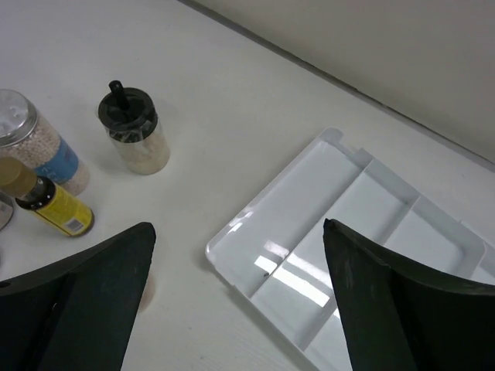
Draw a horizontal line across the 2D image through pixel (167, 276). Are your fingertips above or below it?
The fingertips appear above pixel (167, 276) in the 2D image.
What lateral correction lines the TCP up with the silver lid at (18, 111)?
Probably 209mm to the left.
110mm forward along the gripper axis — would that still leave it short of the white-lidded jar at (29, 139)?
yes
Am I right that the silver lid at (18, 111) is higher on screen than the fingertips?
Yes.
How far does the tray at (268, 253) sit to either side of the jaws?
31mm to the right to line up with the tray at (268, 253).
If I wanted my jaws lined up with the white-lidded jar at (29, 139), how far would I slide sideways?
About 205mm to the left, I think.
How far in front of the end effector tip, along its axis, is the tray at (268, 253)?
Looks like 105mm.
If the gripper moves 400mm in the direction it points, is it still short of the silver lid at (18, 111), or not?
no
